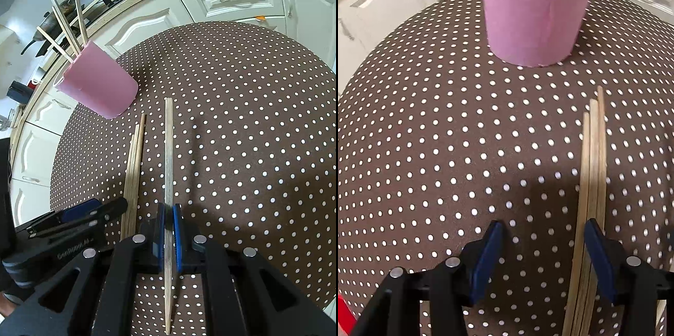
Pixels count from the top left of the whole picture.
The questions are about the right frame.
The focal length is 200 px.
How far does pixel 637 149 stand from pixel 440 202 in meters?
0.125

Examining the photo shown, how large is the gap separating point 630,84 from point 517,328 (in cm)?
18.3

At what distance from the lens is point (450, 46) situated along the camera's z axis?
13.5 cm

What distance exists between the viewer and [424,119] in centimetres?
12.0

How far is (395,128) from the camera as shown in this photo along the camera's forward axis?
12.1 centimetres

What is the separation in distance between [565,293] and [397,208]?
0.110 metres

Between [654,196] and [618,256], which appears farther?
[654,196]

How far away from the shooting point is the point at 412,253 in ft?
0.336

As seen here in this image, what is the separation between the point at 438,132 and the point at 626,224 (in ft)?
0.411

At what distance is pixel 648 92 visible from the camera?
0.380 ft

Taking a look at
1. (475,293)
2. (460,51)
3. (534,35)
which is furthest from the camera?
(460,51)

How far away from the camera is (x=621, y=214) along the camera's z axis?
0.098 metres

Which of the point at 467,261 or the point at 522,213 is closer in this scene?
the point at 467,261

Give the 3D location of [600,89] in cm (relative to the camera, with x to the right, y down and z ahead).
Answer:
(6.2, -5.5, 11.7)

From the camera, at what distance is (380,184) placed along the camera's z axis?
0.372 ft

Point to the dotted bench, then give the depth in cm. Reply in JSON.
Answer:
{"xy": [412, 168], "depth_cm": 11.3}

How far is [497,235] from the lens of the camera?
0.316ft

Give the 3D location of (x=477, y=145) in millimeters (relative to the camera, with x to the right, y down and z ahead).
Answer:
(-16, -13, 113)
